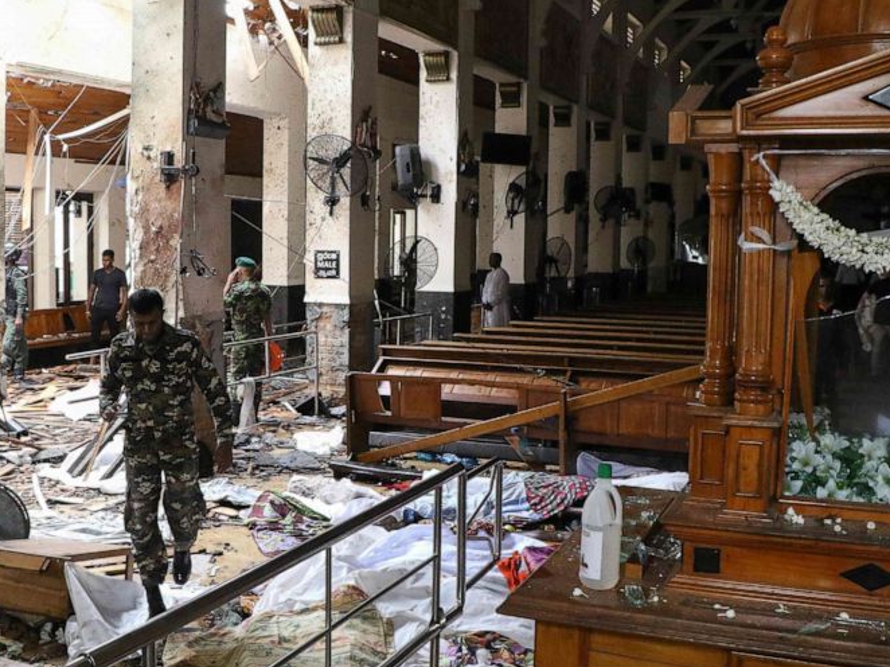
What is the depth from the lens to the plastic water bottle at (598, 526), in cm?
317.4
